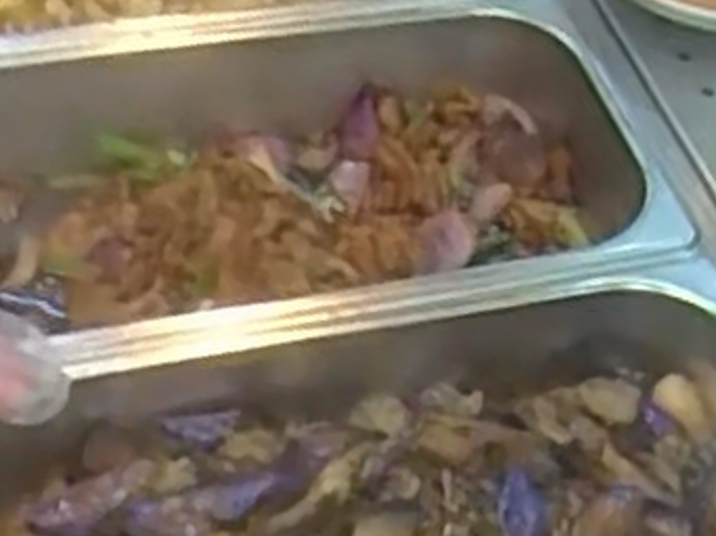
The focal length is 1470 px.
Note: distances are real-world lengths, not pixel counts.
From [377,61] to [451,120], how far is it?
4.5cm

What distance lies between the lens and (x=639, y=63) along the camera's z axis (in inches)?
26.12

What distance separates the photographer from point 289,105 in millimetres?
679

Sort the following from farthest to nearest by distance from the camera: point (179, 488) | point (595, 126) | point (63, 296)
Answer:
point (595, 126)
point (63, 296)
point (179, 488)

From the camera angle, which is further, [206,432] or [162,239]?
[162,239]

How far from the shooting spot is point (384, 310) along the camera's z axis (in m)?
0.544

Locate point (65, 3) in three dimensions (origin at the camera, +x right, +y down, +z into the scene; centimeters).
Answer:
(-13.2, -12.0, 68.2)

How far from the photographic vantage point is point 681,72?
0.655 metres

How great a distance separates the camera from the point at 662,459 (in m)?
0.533

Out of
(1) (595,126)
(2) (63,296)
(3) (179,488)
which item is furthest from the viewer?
(1) (595,126)

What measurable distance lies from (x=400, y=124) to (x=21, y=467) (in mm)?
248

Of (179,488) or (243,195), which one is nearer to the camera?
(179,488)

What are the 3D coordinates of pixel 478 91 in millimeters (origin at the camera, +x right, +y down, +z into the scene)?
(56, -82, 684)

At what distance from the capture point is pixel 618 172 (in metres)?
0.659

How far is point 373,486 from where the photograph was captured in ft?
1.718

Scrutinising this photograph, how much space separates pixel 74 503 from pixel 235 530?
0.060 metres

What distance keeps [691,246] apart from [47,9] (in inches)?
12.26

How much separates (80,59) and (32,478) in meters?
0.215

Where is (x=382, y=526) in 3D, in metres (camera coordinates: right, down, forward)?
(0.008, 0.091, 0.516)

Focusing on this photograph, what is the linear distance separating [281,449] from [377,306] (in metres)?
0.063

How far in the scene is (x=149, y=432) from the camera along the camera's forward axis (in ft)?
1.735

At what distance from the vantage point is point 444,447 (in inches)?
21.26

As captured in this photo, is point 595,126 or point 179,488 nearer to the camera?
point 179,488
